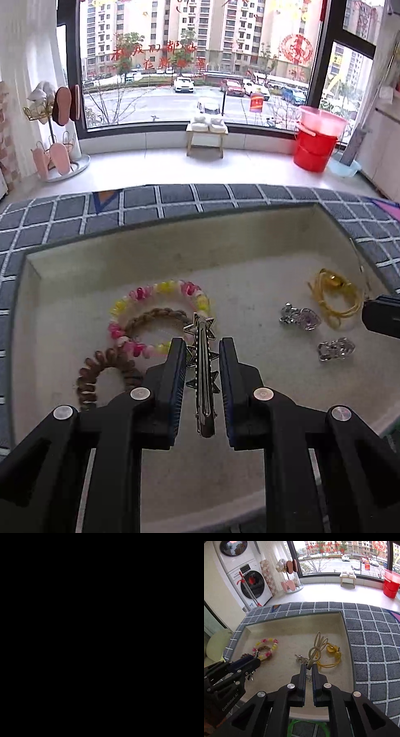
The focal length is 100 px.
Comparing how far the spot at column 252, row 590 and the cream hair clip @ column 317, row 649 are from the camera, the farther is the spot at column 252, row 590.
Of the spot at column 355, row 686 and the spot at column 289, row 657, the one nearer the lens is the spot at column 355, row 686.
The picture puts the gray checked cloth @ column 381, row 661 at a depth of 0.143m.
The 3D distance between the cream hair clip @ column 317, row 649 and the spot at column 255, row 615 comes to 0.327m.
When the spot at column 271, row 579 and the spot at column 289, row 625 are compared by distance to the camera, the closer is the spot at column 289, row 625.
The direct distance between the spot at column 289, row 625 and the gray checked cloth @ column 381, row 661 works out to 0.231m.
Checking the spot at column 255, row 615 against the spot at column 333, row 636, the one with less depth is the spot at column 333, row 636.
